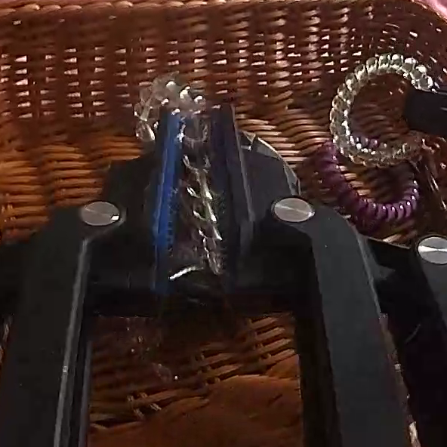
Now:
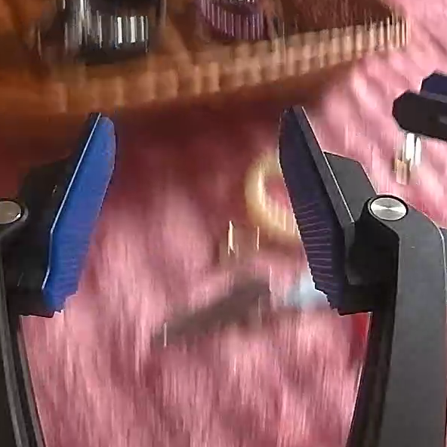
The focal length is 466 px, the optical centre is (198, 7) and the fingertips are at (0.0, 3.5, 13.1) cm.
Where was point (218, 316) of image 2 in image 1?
out of view
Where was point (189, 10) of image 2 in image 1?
[315, 161]
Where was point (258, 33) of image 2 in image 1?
[415, 204]
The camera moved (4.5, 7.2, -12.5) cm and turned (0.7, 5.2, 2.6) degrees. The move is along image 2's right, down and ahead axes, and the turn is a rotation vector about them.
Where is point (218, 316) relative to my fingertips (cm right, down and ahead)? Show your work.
Same point in image 1: out of view, so can't triangulate
Estimated depth: about 16.8 cm
Right of the camera: about 0.9 cm
Down from the camera: about 13.3 cm
From the fingertips = (right, down, depth) - fingertips = (0.9, 13.3, 16.8) - (0.0, 3.5, 13.1) = (0.9, 9.8, 3.7) cm
Would closing now pinch that exact spot? no
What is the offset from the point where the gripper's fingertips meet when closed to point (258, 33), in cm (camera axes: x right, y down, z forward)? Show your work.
Same point in image 1: (415, 204)
Lens distortion: too large to triangulate
Estimated depth: about 31.9 cm
Right of the camera = (x - centre x) * depth / focal length = (258 - 198) * 31.9 / 466 = 4.1 cm
Down from the camera = (y - centre y) * depth / focal length = (33 - 7) * 31.9 / 466 = 1.8 cm
From the fingertips = (right, down, depth) - fingertips = (4.1, 1.8, 31.9) - (0.0, 3.5, 13.1) = (4.1, -1.7, 18.8) cm
Would closing now pinch that exact spot? no
